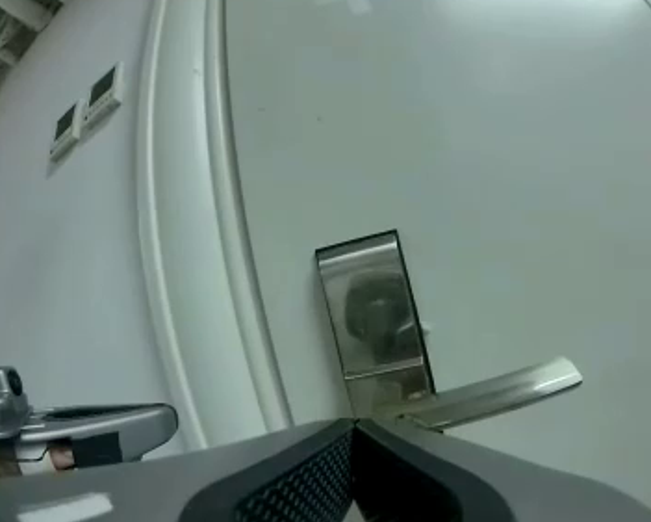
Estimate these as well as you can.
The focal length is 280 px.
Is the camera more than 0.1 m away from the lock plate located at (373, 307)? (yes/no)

yes

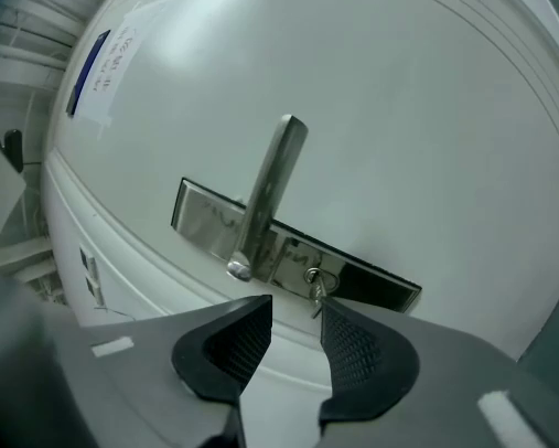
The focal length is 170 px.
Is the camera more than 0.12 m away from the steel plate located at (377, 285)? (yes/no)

yes

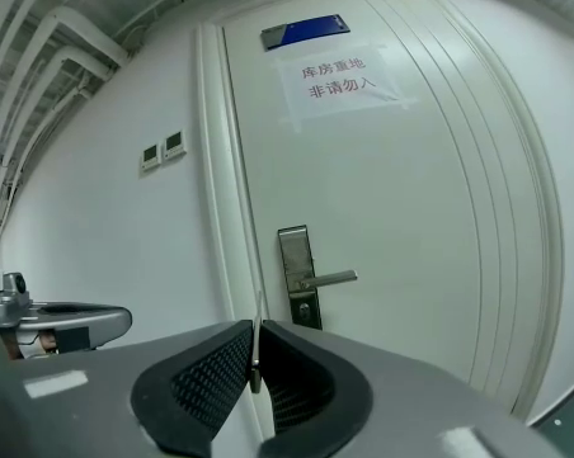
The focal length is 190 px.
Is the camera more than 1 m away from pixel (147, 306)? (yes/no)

no

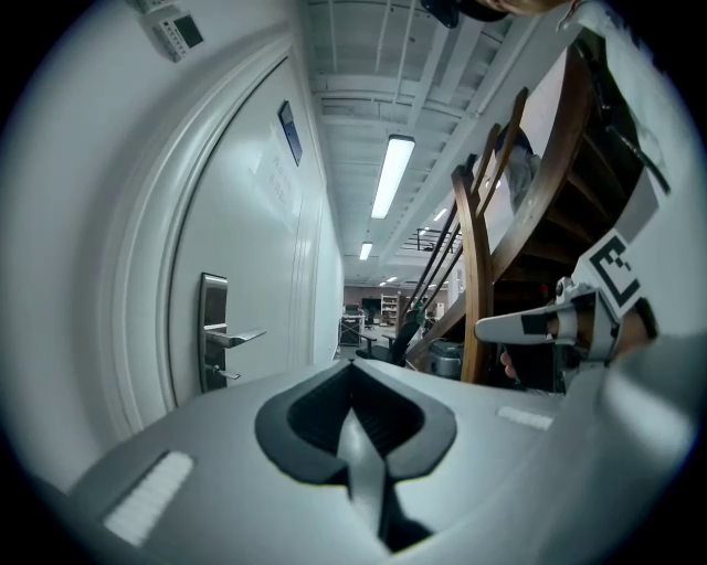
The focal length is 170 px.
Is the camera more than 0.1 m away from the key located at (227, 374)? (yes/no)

yes

